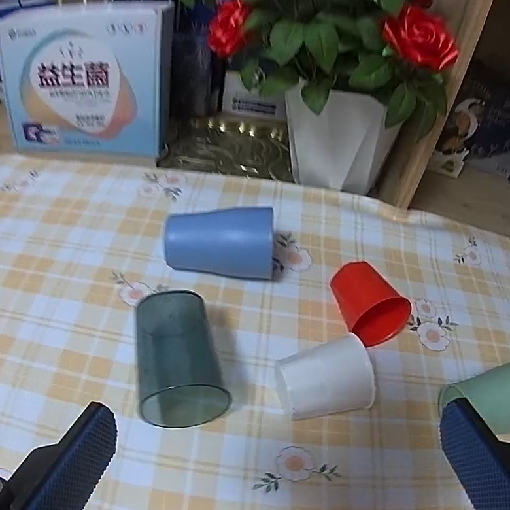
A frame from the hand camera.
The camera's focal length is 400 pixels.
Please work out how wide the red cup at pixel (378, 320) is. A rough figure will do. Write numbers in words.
two inches
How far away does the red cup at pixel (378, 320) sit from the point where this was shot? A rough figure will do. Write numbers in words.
sixteen inches
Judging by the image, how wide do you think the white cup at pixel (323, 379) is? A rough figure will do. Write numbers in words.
three inches
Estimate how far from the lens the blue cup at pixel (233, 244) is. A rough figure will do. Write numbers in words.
fifteen inches
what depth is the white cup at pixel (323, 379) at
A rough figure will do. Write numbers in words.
twelve inches
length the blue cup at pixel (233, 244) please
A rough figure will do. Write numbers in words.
four inches
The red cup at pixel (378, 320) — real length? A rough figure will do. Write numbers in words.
three inches
